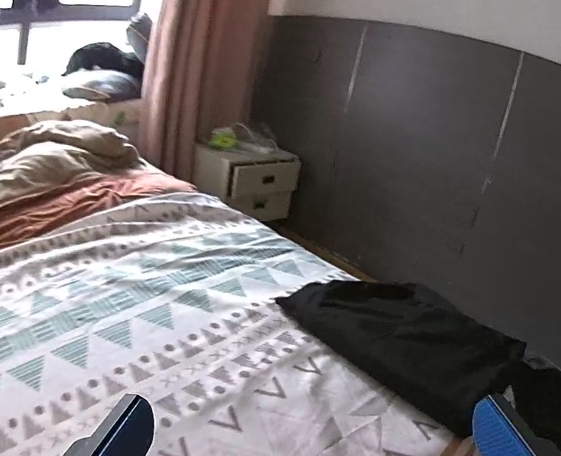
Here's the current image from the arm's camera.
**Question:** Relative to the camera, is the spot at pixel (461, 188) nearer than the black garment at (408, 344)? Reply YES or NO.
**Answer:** NO

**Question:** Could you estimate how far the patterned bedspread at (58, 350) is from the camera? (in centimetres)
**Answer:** 50.5 cm

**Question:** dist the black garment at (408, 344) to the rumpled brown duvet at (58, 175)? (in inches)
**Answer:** 40.9 in

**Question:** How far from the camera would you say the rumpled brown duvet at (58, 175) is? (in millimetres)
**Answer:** 1005 mm

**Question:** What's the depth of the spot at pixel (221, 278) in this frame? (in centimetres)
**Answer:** 76.2 cm

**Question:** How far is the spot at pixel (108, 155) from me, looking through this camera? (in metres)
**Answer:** 1.211 m

